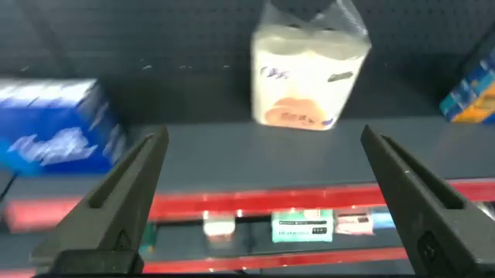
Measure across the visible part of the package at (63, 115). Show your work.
Actual size ~ 13.7 cm
Endpoints: (63, 79), (63, 172)
Apparent size = 172 - 79 = 93 px
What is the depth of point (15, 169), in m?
0.379
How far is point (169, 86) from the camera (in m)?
0.537
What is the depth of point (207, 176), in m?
0.395
